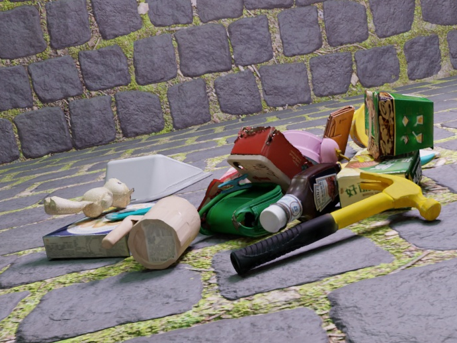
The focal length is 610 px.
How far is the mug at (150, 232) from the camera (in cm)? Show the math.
Edges: (101, 245), (199, 217)
Physical size ≈ 15.3 cm
Size in the image = √((199 - 101)² + (245 - 217)²) = 102 px
Distance from the camera = focal length × physical size / size in the image = 610 × 15.3 / 102 = 91.5 cm
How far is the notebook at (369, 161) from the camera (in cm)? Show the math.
Edges: (350, 159), (439, 156)
Physical size ≈ 18.9 cm
Size in the image = √((439 - 350)² + (159 - 156)²) = 89 px
Distance from the camera = focal length × physical size / size in the image = 610 × 18.9 / 89 = 129.5 cm
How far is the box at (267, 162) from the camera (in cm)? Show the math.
Edges: (238, 133), (291, 181)
Physical size ≈ 12.1 cm
Size in the image = √((291 - 238)² + (181 - 133)²) = 72 px
Distance from the camera = focal length × physical size / size in the image = 610 × 12.1 / 72 = 102.5 cm
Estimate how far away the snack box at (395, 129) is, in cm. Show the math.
Edges: (365, 126), (434, 126)
Physical size ≈ 11.9 cm
Size in the image = 434 - 365 = 69 px
Distance from the camera = focal length × physical size / size in the image = 610 × 11.9 / 69 = 105.2 cm
